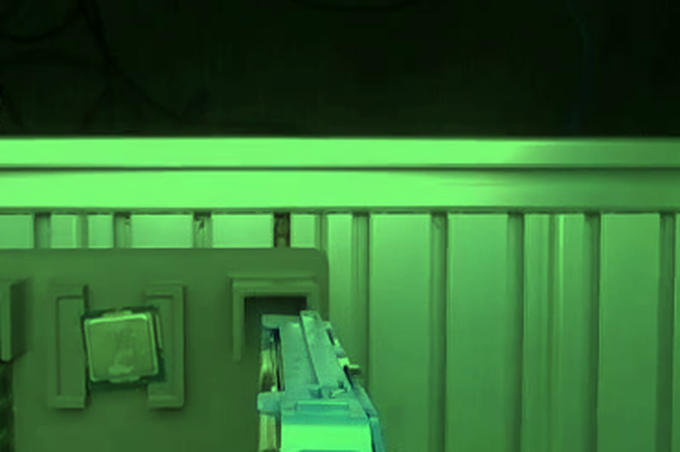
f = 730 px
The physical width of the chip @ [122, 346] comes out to 3.6 cm.
